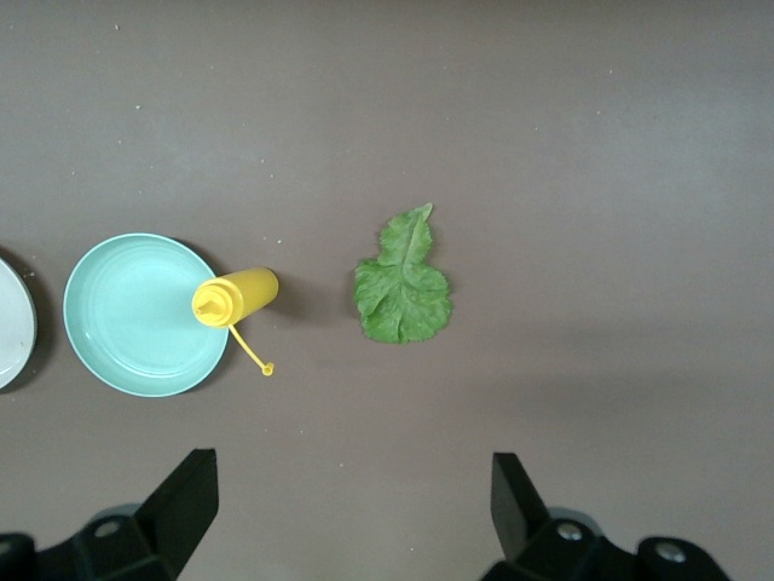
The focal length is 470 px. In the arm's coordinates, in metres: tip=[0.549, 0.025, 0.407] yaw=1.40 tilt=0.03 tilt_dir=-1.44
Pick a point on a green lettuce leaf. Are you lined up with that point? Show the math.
Green lettuce leaf: at (404, 285)
Going straight down, the gripper lands at: (386, 301)
Error right in the picture ≈ 0.022 m
Error up in the picture ≈ 0.019 m
Picture right, in the arm's axes = (cos(yaw), sin(yaw)) = (cos(1.40), sin(1.40)) = (0.170, 0.985)
Picture up, in the arm's axes = (-sin(yaw), cos(yaw)) = (-0.985, 0.170)
Move = error right × picture right + error up × picture up = 0.022 × (0.170, 0.985) + 0.019 × (-0.985, 0.170) = (-0.015, 0.025) m
Goal = tip + move = (0.549, 0.025) + (-0.015, 0.025) = (0.534, 0.050) m
Length of the move = √((-0.015)² + 0.025²) = 0.029 m
Lined up (within 0.02 m)? 0.029 ≥ 0.02, so no
